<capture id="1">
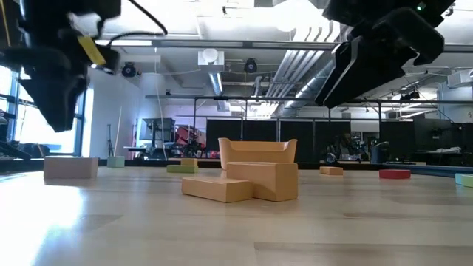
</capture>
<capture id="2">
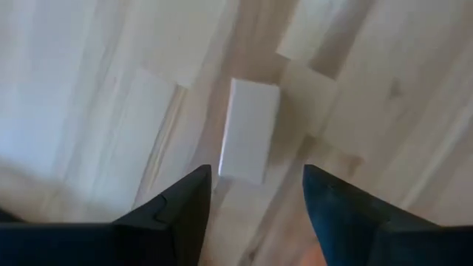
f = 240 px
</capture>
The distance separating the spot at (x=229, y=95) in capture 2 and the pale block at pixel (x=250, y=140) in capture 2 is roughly 42 mm.
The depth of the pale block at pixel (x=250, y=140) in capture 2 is 151 mm.
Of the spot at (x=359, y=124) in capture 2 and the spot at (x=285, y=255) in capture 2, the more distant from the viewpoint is the spot at (x=285, y=255) in capture 2.
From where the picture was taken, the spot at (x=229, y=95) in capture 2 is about 175 mm away.
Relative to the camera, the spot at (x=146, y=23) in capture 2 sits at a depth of 172 mm.
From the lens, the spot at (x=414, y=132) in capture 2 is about 163 mm away.
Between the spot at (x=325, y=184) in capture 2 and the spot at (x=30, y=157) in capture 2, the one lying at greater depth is the spot at (x=30, y=157) in capture 2.
